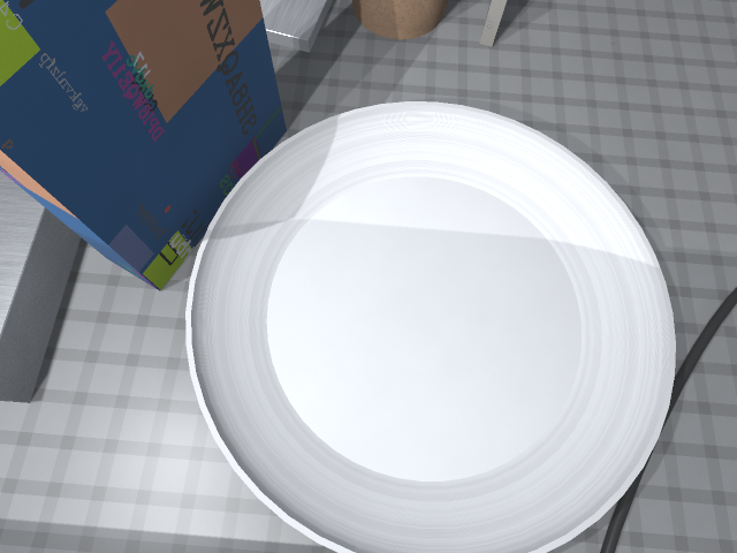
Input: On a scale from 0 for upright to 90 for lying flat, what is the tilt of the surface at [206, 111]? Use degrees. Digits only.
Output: 0
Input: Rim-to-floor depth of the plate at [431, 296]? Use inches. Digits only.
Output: 1.1
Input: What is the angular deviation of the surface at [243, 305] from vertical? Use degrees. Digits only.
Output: 59
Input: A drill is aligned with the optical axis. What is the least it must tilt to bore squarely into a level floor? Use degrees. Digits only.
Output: 21
